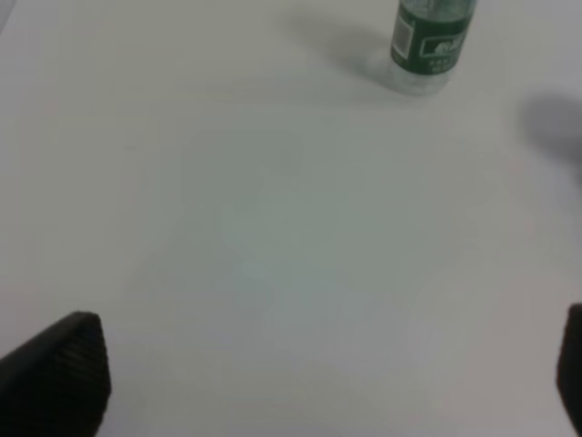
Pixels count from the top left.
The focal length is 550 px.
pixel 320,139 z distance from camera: 0.42 m
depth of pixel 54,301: 0.33 m
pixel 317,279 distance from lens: 0.34 m
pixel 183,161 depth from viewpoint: 0.40 m
